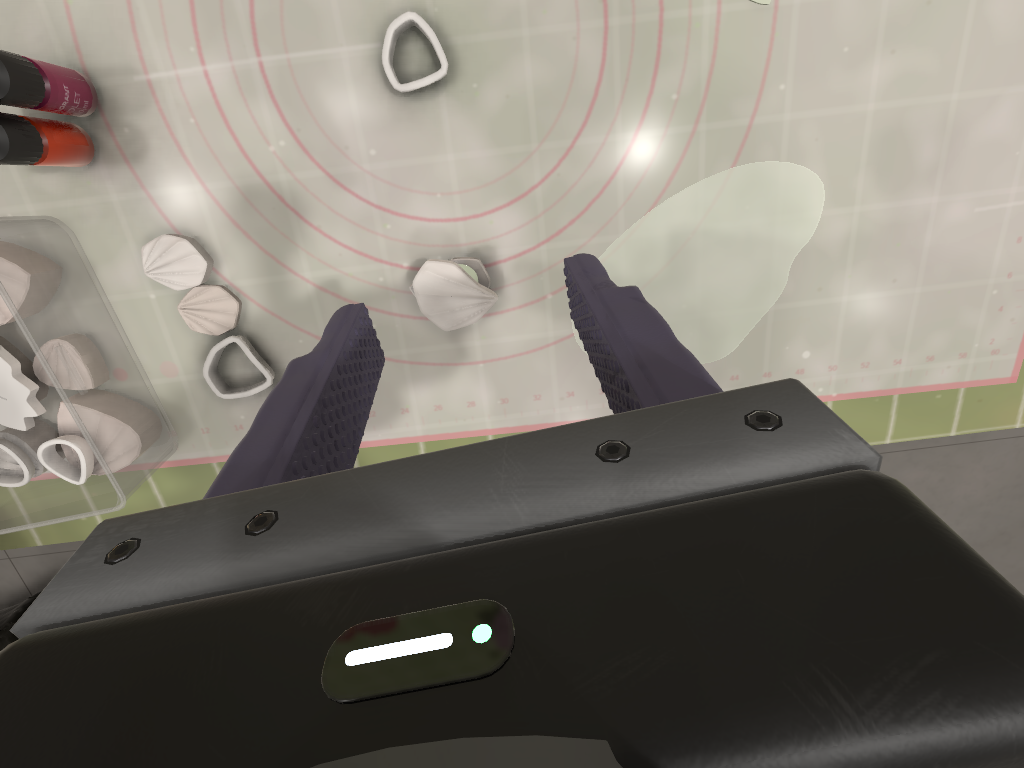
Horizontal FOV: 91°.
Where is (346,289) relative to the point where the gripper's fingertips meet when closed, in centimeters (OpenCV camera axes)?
(-7.5, -2.5, 9.3)

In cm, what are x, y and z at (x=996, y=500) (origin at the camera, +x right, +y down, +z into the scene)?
(123.2, 29.6, 128.9)

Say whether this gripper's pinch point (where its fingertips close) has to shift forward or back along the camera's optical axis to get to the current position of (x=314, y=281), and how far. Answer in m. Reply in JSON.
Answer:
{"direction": "forward", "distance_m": 0.091}

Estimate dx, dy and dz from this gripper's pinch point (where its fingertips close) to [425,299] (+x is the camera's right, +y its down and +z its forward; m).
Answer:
(-0.028, -0.016, 0.071)

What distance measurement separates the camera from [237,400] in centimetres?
29.7

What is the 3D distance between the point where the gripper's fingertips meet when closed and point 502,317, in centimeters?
10.4

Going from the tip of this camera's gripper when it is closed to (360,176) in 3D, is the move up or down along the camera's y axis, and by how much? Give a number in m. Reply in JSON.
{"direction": "up", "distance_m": 0.078}

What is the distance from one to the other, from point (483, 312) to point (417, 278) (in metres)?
0.037

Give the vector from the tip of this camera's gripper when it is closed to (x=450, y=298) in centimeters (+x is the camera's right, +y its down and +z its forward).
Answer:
(-1.6, -1.6, 7.0)

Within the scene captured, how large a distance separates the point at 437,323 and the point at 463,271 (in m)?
0.030

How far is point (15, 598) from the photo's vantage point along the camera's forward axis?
4.148 feet

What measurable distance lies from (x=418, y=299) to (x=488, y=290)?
0.116 feet

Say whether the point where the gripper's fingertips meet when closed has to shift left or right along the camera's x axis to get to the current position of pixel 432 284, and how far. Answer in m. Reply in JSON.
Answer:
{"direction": "left", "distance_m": 0.024}

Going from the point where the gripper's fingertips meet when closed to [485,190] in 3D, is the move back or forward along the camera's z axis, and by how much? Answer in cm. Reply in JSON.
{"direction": "forward", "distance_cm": 7.8}

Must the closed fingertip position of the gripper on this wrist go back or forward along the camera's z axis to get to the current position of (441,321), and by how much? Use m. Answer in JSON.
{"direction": "forward", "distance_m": 0.075}

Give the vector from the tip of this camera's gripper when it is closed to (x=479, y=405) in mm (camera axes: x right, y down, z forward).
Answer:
(-5, 39, 122)

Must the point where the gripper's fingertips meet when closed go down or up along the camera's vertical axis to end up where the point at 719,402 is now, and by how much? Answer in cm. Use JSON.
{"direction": "down", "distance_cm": 2.9}

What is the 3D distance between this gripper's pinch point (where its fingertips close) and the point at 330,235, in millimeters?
126

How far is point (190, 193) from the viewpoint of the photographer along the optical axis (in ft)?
0.837

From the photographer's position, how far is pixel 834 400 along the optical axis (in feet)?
1.035
